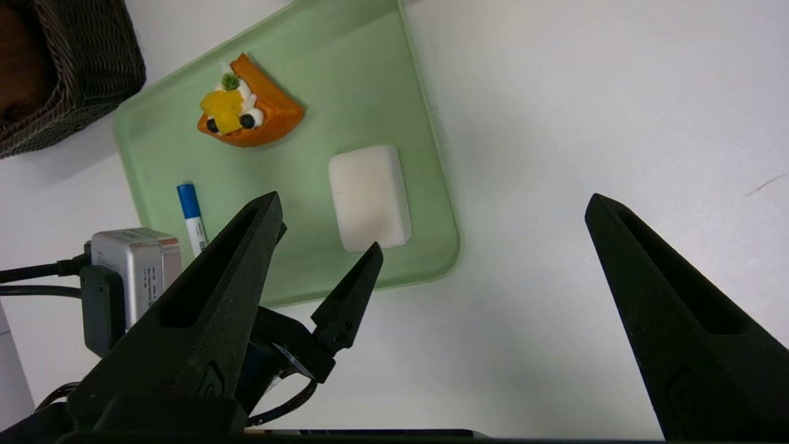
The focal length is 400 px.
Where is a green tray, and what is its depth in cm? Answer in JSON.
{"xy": [330, 47], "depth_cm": 35.9}
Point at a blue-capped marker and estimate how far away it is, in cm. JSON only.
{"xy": [187, 198], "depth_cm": 43.8}
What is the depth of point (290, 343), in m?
0.228
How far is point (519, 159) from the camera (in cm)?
31.1
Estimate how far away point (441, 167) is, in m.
0.332
